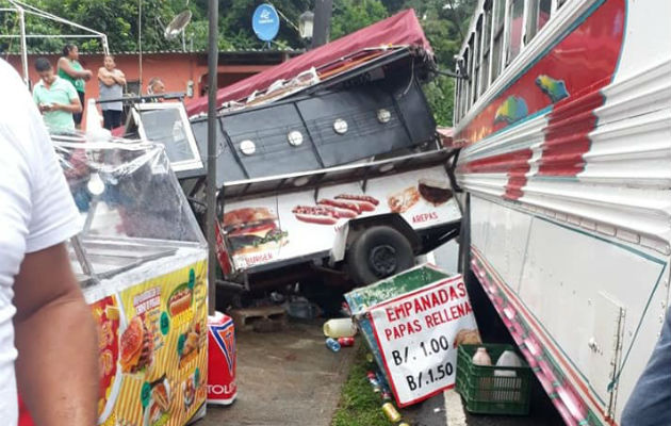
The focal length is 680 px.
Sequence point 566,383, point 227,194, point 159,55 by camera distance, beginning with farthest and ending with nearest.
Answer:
point 159,55
point 227,194
point 566,383

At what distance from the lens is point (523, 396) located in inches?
183

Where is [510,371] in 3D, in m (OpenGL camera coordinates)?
(1.17, -1.06, -4.58)

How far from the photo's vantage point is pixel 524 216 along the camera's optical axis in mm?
3771

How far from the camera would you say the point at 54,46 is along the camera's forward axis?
61.8 ft

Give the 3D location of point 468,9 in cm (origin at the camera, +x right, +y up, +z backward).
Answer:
(626, 963, -3231)

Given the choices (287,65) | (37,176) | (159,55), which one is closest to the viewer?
(37,176)

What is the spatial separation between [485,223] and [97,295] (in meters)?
3.48

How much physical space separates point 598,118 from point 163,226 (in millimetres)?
2658

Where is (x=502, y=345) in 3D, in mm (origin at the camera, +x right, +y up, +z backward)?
(1208, -961, -4961)

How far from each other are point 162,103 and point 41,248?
5.80 metres

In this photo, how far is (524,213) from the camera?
3770mm

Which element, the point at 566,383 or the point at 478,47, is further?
the point at 478,47

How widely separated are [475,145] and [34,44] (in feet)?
54.4

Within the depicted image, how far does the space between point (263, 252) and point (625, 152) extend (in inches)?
195

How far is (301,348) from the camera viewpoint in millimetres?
6457

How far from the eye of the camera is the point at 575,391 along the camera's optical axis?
257cm

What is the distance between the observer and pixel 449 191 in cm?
757

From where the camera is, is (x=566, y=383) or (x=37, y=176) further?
(x=566, y=383)

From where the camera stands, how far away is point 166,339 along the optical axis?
3.80 metres

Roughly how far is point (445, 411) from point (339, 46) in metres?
5.32

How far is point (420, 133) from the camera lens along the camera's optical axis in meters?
7.86
